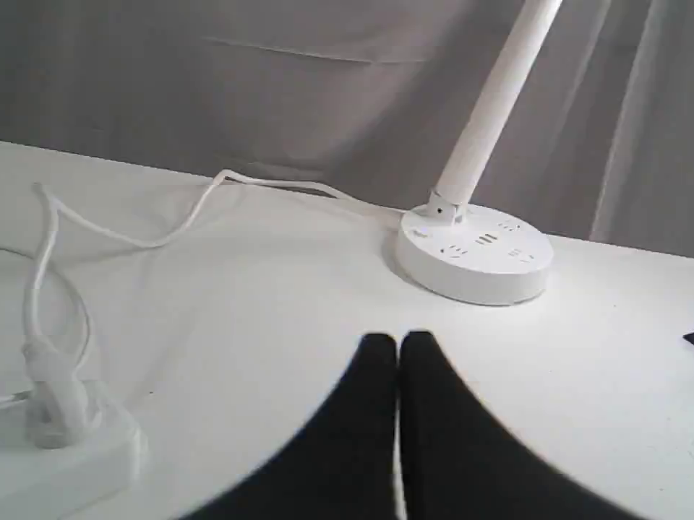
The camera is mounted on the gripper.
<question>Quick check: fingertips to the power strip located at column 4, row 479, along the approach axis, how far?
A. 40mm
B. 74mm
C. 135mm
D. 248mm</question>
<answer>C.</answer>
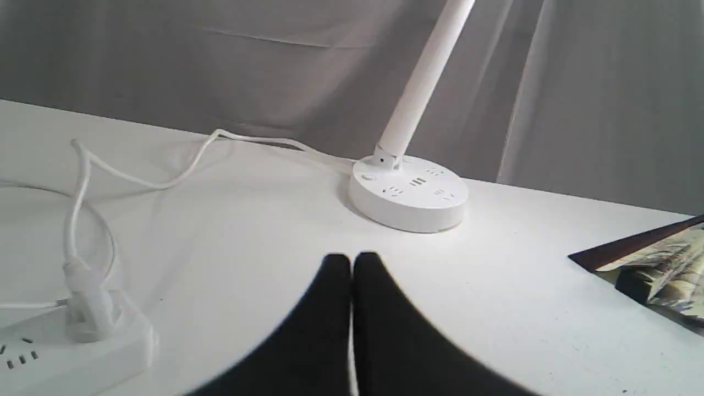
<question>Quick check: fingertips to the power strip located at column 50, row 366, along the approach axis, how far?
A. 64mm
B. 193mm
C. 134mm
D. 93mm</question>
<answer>C.</answer>
